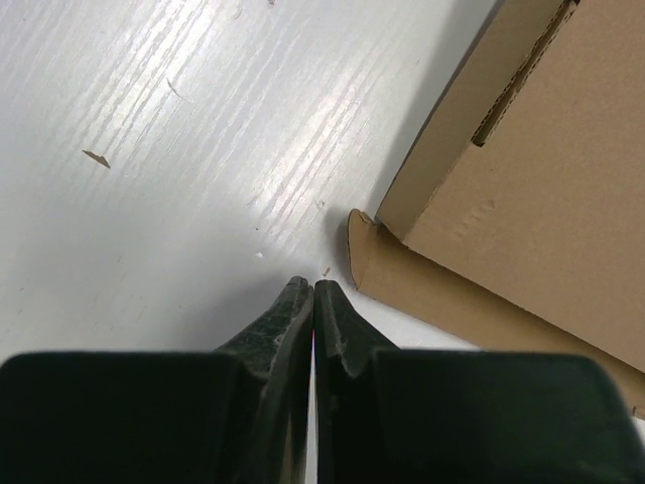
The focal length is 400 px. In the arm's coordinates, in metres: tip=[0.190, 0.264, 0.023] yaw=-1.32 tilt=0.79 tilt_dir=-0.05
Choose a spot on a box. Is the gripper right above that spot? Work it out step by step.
Box: at (518, 189)
Going straight down, the gripper lands at: (305, 281)
Error right in the picture: about 0.063 m
Error up in the picture: about 0.037 m
Picture right, in the arm's axes = (cos(yaw), sin(yaw)) = (cos(-1.32), sin(-1.32)) = (0.248, -0.969)
Picture up, in the arm's axes = (-sin(yaw), cos(yaw)) = (0.969, 0.248)
Move = error right * picture right + error up * picture up = 0.063 * (0.248, -0.969) + 0.037 * (0.969, 0.248) = (0.051, -0.052) m
Goal = tip + move = (0.190, 0.264) + (0.051, -0.052) = (0.241, 0.212) m
Distance to move = sqrt(0.051^2 + (-0.052)^2) = 0.073 m
Lined up (within 0.02 m)? 0.073 >= 0.02, so no
